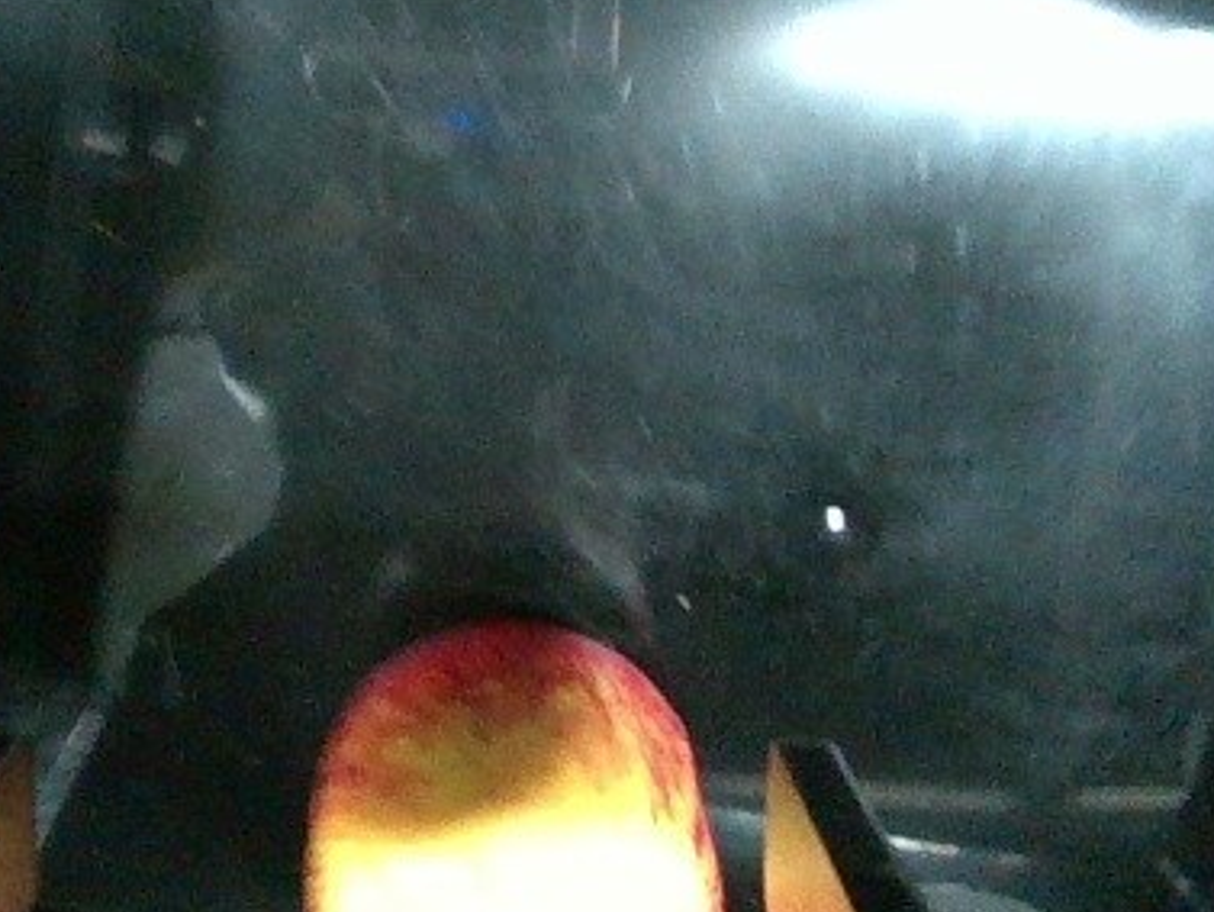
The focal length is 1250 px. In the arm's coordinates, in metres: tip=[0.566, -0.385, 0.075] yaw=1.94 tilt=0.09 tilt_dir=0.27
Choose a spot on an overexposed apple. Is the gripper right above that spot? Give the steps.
Overexposed apple: at (520, 865)
Going straight down, the gripper lands at: (417, 687)
Offset right in the image ~ 0.016 m
Offset up in the image ~ -0.015 m
Image right, in the arm's axes = (cos(yaw), sin(yaw)) = (cos(1.94), sin(1.94)) = (-0.361, 0.933)
Image up, in the arm's axes = (-sin(yaw), cos(yaw)) = (-0.933, -0.361)
Move = offset right * image right + offset up * image up = 0.016 * (-0.361, 0.933) + (-0.015) * (-0.933, -0.361) = (0.008, 0.020) m
Target = tip + move = (0.566, -0.385) + (0.008, 0.020) = (0.574, -0.365) m
Distance to move = sqrt(0.008**2 + 0.020**2) = 0.022 m
Lined up (within 0.02 m)? 0.022 >= 0.02, so no
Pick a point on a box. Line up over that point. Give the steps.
Box: at (729, 194)
Going straight down, the gripper lands at: (417, 687)
Offset right in the image ~ 0.056 m
Offset up in the image ~ 0.075 m
Image right, in the arm's axes = (cos(yaw), sin(yaw)) = (cos(1.94), sin(1.94)) = (-0.361, 0.933)
Image up, in the arm's axes = (-sin(yaw), cos(yaw)) = (-0.933, -0.361)
Move = offset right * image right + offset up * image up = 0.056 * (-0.361, 0.933) + 0.075 * (-0.933, -0.361) = (-0.090, 0.025) m
Target = tip + move = (0.566, -0.385) + (-0.090, 0.025) = (0.476, -0.360) m
Distance to move = sqrt((-0.090)**2 + 0.025**2) = 0.093 m
Lined up already (within 0.02 m)? 0.093 >= 0.02, so no
